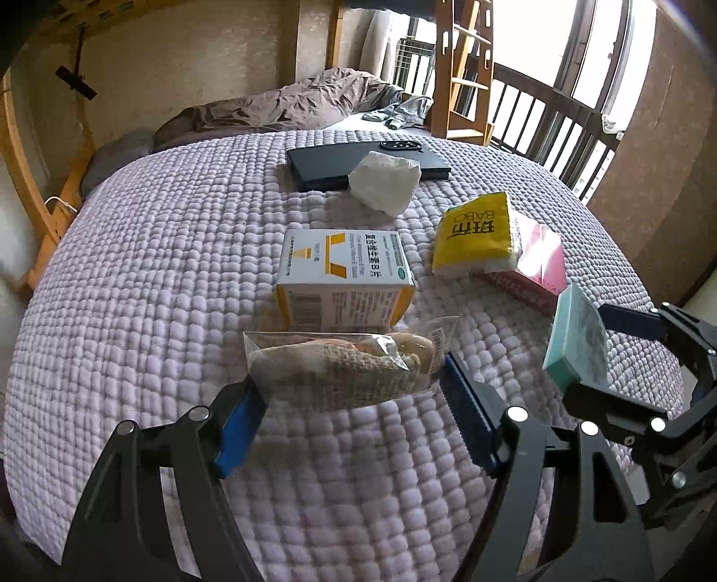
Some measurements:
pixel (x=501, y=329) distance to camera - 0.155 m
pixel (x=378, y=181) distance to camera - 0.183 m
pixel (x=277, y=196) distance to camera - 0.211 m
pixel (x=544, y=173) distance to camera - 0.359 m
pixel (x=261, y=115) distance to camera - 1.270 m
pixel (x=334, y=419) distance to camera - 0.116 m
